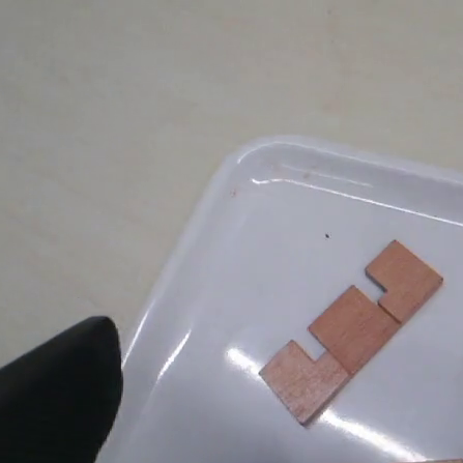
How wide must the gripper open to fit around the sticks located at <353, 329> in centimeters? 2.7 centimetres
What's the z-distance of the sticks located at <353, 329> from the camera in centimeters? 20.1 centimetres
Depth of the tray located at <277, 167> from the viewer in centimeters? 24.0 centimetres
